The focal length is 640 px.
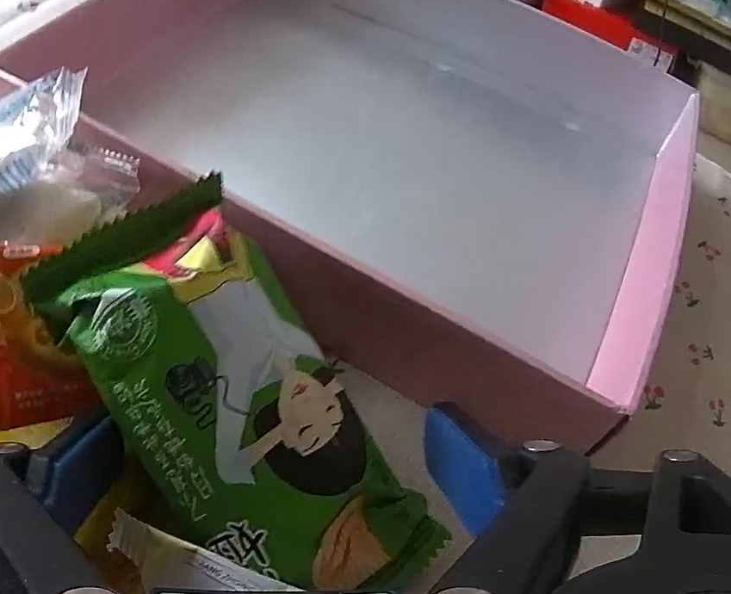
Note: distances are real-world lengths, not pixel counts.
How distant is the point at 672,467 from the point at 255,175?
20.0 centimetres

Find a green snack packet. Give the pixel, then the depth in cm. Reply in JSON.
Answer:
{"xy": [243, 399], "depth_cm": 13.0}

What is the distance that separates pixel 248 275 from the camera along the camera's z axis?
142 mm

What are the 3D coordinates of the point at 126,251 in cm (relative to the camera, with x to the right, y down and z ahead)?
(-5.5, -1.0, 14.1)

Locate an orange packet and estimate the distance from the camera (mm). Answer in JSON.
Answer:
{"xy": [19, 348], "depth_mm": 149}

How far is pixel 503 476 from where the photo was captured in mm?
100

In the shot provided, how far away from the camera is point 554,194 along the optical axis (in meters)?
0.272

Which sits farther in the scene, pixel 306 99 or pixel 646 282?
pixel 306 99

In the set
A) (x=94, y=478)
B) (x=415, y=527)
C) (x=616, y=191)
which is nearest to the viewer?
(x=94, y=478)

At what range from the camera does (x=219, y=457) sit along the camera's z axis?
0.414ft

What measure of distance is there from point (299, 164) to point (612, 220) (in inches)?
5.46

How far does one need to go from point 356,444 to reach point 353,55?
229 millimetres

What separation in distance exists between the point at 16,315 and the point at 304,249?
0.080 metres

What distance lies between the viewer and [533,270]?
0.244 metres

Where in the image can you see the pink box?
(647,287)

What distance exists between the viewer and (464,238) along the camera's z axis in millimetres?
248

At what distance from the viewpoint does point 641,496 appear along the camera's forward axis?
0.083m

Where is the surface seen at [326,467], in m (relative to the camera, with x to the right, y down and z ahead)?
(-0.008, 0.037, 0.136)

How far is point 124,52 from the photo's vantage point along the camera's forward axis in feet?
0.884

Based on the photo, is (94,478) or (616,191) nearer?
(94,478)
